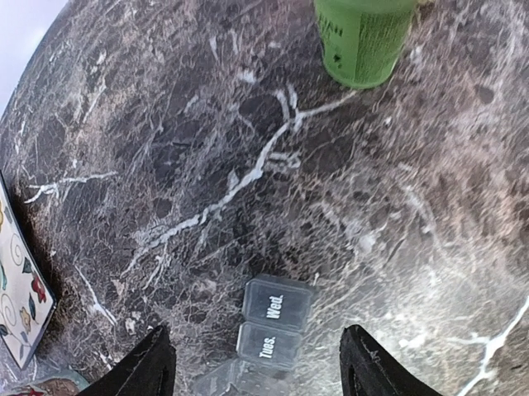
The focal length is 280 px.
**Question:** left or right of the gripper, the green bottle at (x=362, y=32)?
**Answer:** right

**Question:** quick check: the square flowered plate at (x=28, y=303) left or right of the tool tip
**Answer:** left

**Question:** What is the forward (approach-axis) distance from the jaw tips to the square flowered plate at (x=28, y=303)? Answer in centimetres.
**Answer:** 10.7

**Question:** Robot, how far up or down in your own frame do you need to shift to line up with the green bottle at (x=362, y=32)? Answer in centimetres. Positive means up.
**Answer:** 10.8

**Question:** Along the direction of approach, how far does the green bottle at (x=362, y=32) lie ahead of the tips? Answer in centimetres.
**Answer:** 6.3

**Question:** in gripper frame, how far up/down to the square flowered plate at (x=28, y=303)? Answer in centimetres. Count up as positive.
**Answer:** -13.4

